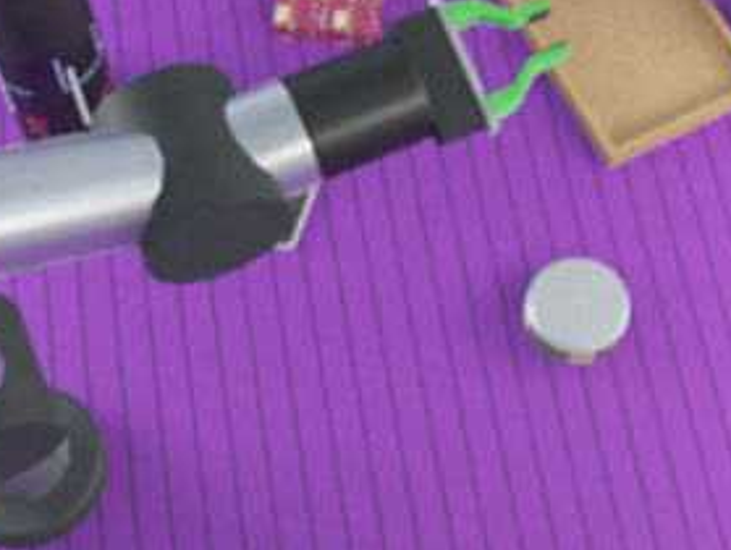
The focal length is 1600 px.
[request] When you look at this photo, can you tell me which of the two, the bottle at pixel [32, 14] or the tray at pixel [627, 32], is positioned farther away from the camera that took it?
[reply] The tray
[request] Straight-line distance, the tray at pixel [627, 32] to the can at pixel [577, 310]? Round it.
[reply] ~0.3m
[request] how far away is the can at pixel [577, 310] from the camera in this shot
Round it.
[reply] ~1.3m
